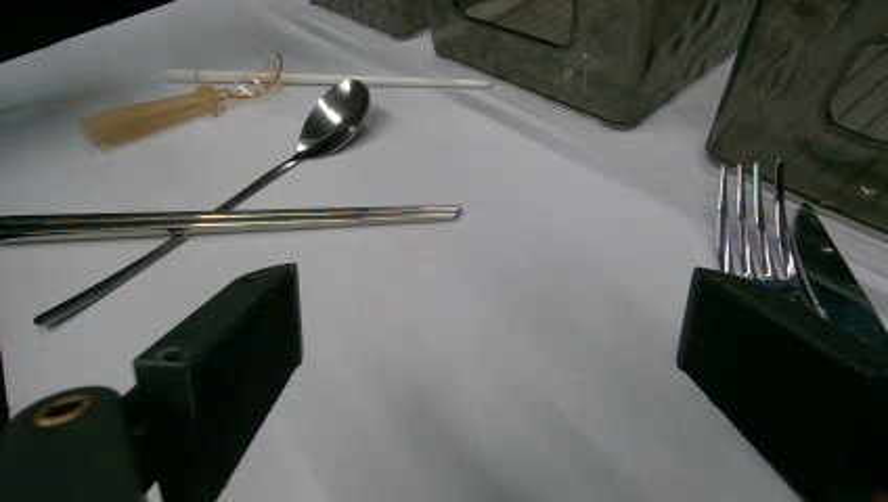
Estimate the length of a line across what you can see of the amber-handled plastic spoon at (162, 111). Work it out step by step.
Real size ~ 12.5 cm
Opposite edges: (88, 137), (282, 71)
Size in the image = sqrt((282 - 88)**2 + (137 - 71)**2) = 205 px
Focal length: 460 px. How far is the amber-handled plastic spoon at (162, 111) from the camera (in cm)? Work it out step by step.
Depth = focal length * real size / size in the image = 460 * 12.5 / 205 = 28.0 cm
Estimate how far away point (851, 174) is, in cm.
15.4
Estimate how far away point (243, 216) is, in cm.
21.3
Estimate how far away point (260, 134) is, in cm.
26.7
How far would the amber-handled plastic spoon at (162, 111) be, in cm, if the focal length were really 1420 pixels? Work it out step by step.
Depth = focal length * real size / size in the image = 1420 * 12.5 / 205 = 86.6 cm
